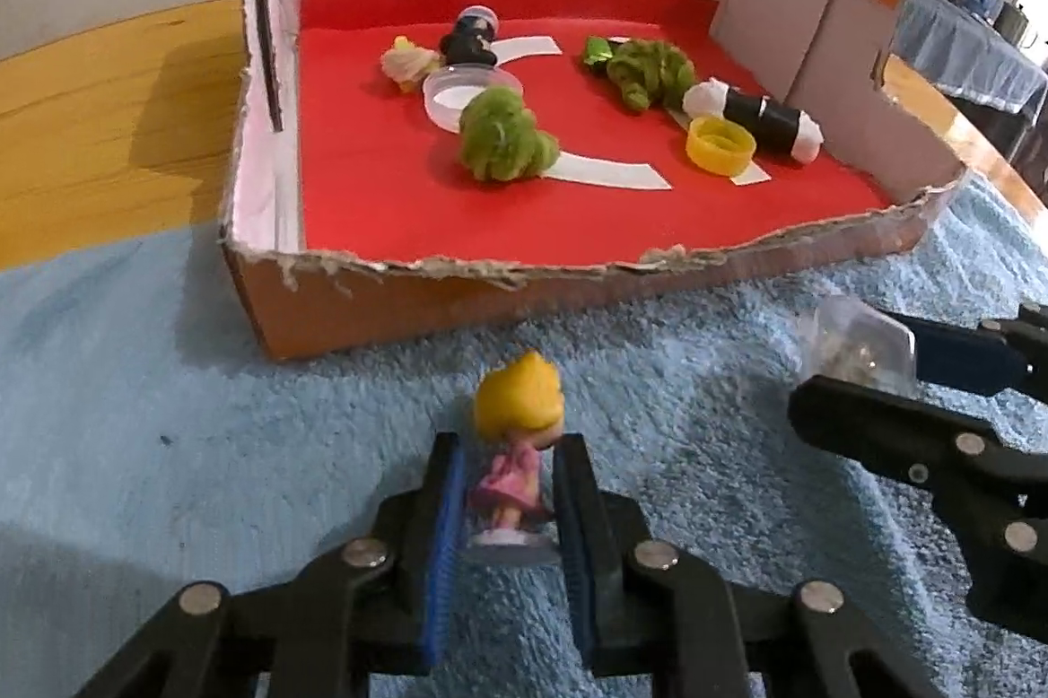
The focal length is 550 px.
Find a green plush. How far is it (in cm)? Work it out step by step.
Location: (505, 144)
Edge pixels: (468, 167), (532, 115)
Size in the image = sqrt((532 - 468)^2 + (167 - 115)^2) = 82 px
True size ≈ 2.8 cm
Depth = focal length * true size / size in the image = 550 * 2.8 / 82 = 18.8 cm
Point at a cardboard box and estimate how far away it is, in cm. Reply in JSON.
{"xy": [809, 3], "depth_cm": 23.6}
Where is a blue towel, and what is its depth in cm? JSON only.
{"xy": [51, 444], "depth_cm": 11.4}
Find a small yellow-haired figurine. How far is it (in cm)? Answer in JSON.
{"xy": [519, 400], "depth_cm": 11.7}
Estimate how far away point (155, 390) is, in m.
0.131
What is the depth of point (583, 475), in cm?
10.2
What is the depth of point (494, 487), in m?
0.107
